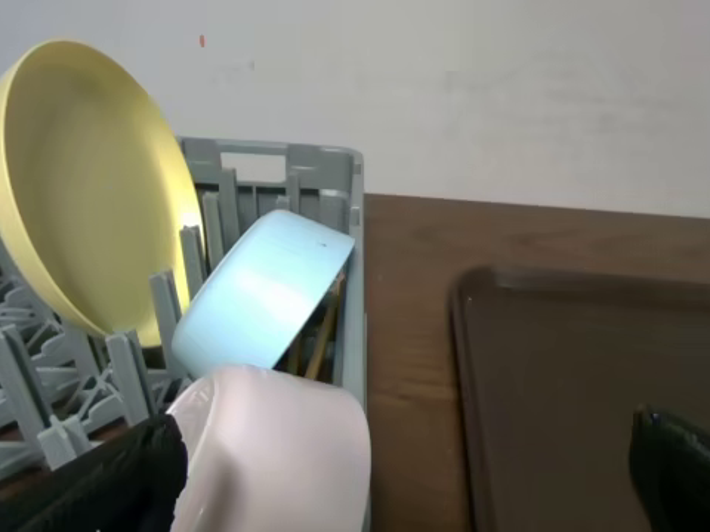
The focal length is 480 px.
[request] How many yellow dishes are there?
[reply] Just one
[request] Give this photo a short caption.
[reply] Colorful dishes in a grey drying rack
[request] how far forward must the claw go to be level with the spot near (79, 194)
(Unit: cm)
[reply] 20.2 centimeters or so.
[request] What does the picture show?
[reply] A grey dish rack holding yellow, light blue and pale pink dishes stands on a brown wooden surface beside a dark brown tray, with a gripper's black fingers at the edges.
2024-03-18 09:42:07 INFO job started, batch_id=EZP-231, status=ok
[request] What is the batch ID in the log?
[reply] The batch ID is EZP-231.
